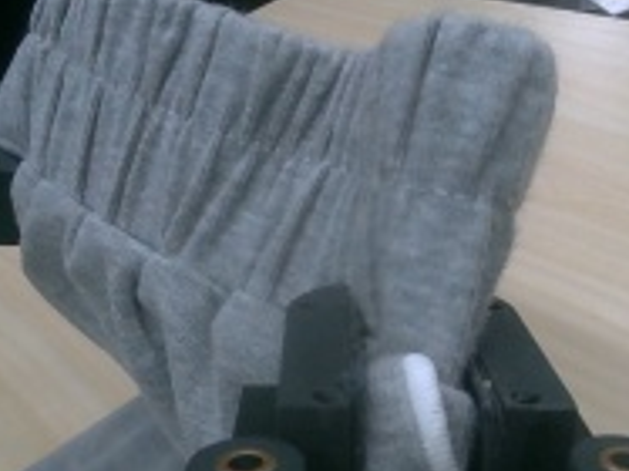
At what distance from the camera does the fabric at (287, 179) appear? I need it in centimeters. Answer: The camera is 13.4 centimeters from the fabric at (287, 179).
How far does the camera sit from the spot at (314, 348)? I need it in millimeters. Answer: The spot at (314, 348) sits about 88 millimeters away.
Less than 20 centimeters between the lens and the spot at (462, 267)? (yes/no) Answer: Yes
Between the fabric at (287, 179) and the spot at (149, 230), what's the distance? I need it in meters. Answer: Roughly 0.035 meters.
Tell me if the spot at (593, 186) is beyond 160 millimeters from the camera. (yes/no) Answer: Yes
